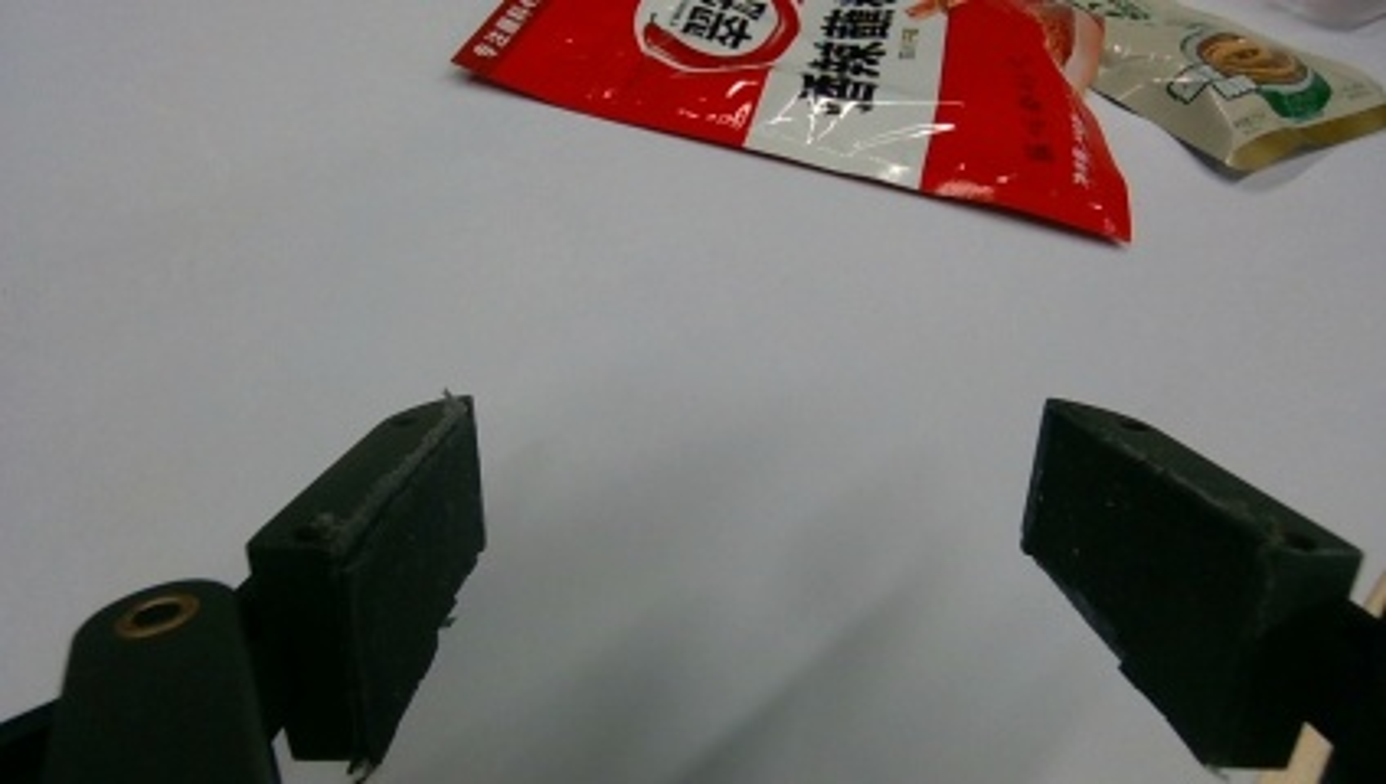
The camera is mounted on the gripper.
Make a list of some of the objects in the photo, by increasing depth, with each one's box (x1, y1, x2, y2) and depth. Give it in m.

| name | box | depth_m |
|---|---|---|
| red snack packet | [454, 0, 1131, 242] | 0.241 |
| beige food packet | [1072, 0, 1386, 173] | 0.265 |

